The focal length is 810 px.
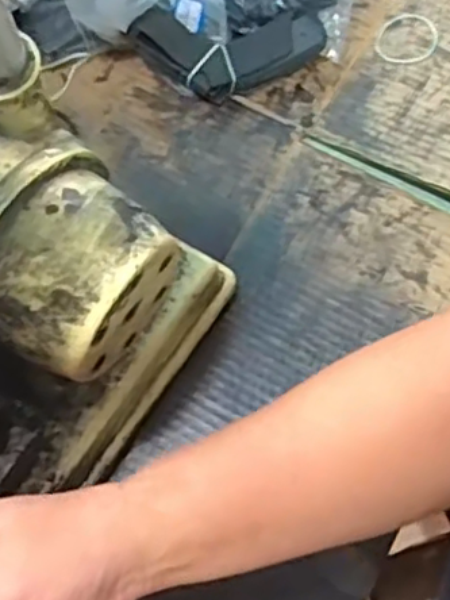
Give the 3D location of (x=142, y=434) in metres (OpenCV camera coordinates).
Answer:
(-0.055, 0.089, 0.568)

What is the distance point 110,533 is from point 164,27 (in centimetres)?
41.8

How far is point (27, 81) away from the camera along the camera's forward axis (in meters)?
0.384

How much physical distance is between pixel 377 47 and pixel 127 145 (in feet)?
0.755

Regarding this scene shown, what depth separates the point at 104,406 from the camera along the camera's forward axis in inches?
20.44

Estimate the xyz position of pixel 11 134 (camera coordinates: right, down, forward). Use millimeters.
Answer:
(-108, -85, 413)

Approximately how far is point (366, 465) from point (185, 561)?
92 mm

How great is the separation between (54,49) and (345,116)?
24.3 centimetres

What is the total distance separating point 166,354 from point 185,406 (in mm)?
46

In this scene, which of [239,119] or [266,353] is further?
[239,119]

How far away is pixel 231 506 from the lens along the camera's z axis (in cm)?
37.2

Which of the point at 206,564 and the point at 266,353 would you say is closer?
the point at 206,564

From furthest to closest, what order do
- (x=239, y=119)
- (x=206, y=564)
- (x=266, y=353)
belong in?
(x=239, y=119) → (x=266, y=353) → (x=206, y=564)

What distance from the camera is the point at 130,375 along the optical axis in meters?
0.527

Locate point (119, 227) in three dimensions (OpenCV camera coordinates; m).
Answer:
(-0.053, -0.038, 0.414)

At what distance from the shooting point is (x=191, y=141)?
25.32 inches

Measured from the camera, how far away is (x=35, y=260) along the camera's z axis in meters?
0.401

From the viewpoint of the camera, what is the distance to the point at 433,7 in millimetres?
681

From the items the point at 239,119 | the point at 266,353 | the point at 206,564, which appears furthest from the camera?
the point at 239,119

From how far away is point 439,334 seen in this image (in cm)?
39.7

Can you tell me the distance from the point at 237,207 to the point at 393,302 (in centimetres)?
13.9

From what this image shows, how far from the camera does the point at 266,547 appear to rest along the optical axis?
1.266 ft
